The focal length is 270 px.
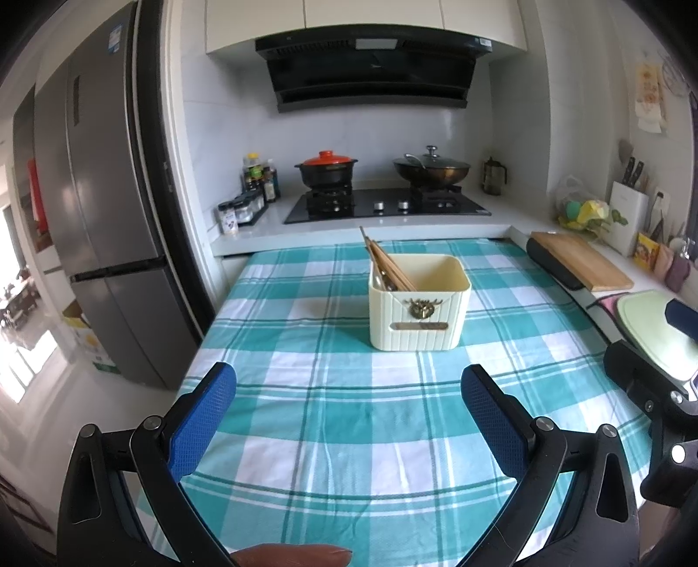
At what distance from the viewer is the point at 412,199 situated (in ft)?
3.41

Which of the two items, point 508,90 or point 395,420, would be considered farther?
point 508,90

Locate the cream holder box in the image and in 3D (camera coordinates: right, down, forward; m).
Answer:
(419, 303), at (0.108, 0.022, 0.392)

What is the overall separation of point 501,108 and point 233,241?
1.34m

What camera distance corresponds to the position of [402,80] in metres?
0.88

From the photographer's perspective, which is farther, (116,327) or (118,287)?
(116,327)

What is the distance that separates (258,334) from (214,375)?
0.45m

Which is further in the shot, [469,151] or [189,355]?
[469,151]

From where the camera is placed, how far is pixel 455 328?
1.358 ft

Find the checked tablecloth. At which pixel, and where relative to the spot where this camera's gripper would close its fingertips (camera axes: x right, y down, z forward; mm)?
[332, 419], offset (-20, 151, 222)

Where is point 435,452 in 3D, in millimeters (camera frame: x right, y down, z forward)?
(116, 213, 291)

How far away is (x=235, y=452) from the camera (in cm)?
30.3

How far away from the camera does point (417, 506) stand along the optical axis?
0.23m

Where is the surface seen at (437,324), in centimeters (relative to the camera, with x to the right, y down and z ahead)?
(14.6, 5.7, 41.3)

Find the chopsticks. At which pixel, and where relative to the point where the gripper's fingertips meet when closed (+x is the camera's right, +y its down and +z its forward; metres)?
(386, 266), offset (0.071, -0.074, 0.344)

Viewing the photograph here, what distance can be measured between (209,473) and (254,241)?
69.5 centimetres

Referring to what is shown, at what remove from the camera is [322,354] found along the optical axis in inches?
18.19

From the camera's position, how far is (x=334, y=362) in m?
0.45

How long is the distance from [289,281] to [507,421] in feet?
2.13

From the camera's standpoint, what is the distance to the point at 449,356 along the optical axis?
0.43m
